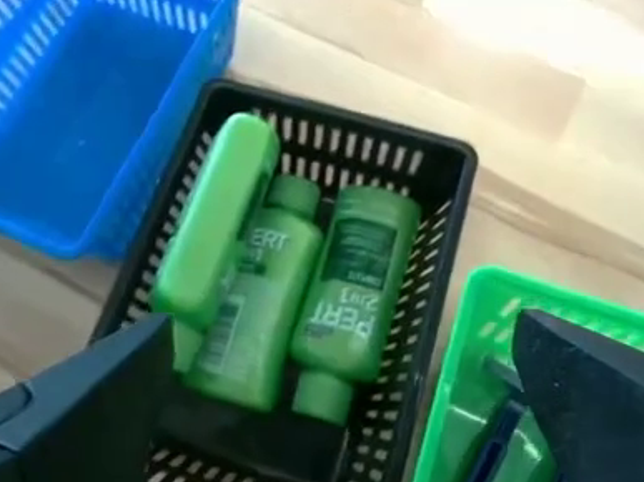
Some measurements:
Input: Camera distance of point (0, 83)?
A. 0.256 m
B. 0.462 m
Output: A. 0.256 m
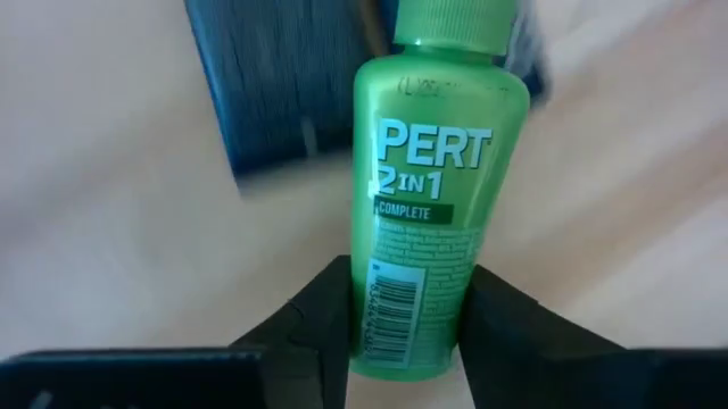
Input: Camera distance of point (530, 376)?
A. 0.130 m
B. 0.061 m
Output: B. 0.061 m
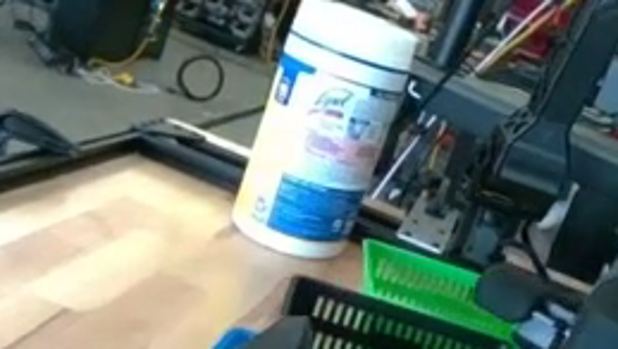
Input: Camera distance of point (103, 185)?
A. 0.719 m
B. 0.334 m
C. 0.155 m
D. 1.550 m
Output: A. 0.719 m
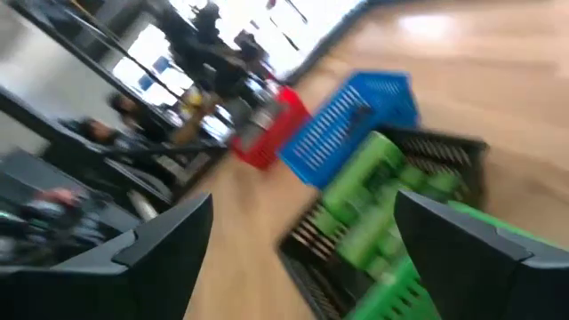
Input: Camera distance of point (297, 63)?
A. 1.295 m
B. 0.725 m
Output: B. 0.725 m
